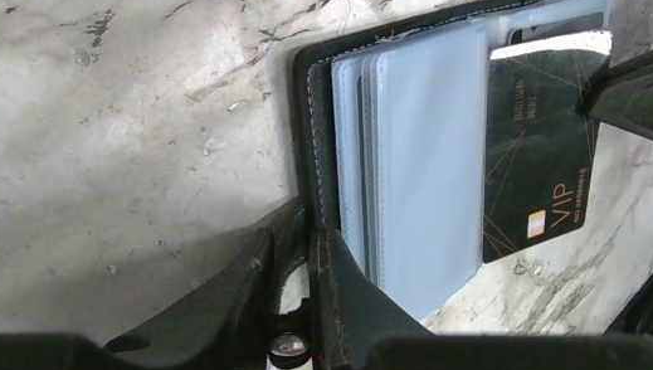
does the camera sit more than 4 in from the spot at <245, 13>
Yes.
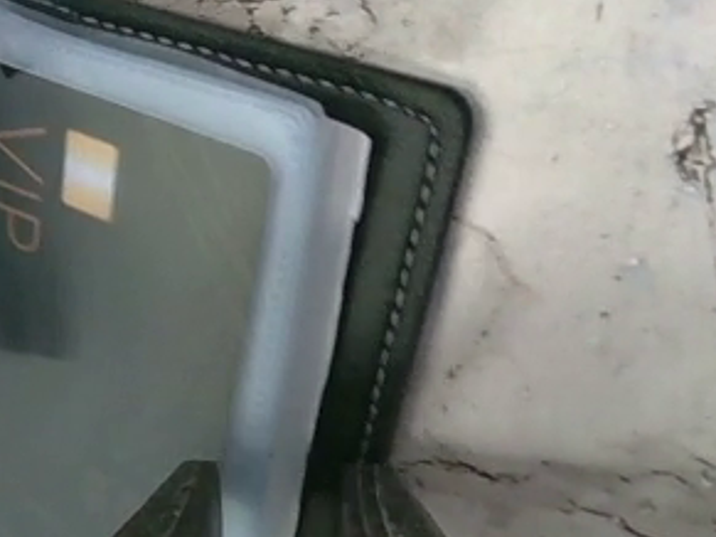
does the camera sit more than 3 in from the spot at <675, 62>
Yes.
